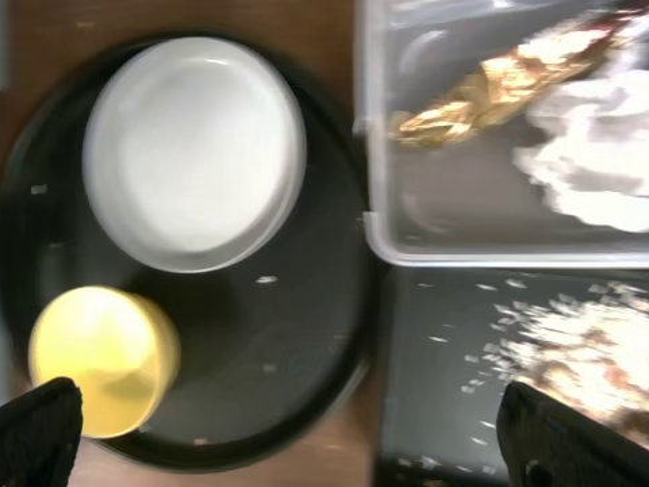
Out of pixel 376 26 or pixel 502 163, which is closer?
pixel 376 26

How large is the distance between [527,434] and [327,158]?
0.914 feet

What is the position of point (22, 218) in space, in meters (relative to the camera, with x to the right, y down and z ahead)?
(-0.288, -0.024, 0.392)

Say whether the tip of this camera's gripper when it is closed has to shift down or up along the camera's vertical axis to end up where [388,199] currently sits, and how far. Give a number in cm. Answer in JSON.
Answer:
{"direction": "up", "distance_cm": 6.8}

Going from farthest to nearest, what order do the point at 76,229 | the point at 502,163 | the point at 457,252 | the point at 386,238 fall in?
the point at 76,229 → the point at 502,163 → the point at 457,252 → the point at 386,238

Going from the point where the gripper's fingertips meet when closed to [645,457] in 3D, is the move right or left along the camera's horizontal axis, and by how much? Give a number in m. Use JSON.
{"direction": "right", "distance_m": 0.054}

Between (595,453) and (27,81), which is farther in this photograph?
(27,81)

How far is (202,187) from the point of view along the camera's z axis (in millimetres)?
361

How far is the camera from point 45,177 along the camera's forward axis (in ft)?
1.275

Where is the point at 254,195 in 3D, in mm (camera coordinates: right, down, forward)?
(-57, -39, 353)

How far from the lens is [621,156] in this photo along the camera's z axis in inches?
10.31

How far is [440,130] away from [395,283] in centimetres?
11.5

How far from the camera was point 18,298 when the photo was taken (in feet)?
1.286

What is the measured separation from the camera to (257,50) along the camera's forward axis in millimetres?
339

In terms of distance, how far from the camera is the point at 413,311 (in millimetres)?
337

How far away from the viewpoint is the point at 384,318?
33.8 cm

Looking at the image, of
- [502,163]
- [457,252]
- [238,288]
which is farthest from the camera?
[238,288]

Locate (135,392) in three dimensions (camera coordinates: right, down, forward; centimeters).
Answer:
(-16.3, 12.9, 36.6)

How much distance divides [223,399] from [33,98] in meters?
0.333

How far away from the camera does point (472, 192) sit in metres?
0.326

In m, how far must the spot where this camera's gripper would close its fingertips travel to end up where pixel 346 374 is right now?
0.252

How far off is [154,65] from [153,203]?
0.115 metres

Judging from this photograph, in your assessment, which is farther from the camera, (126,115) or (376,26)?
(126,115)

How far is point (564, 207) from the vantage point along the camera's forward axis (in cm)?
28.8

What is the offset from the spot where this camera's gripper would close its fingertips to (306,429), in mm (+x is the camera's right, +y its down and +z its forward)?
(-6, 108, 242)

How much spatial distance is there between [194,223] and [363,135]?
0.156 metres

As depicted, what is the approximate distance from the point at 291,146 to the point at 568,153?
18.5 centimetres
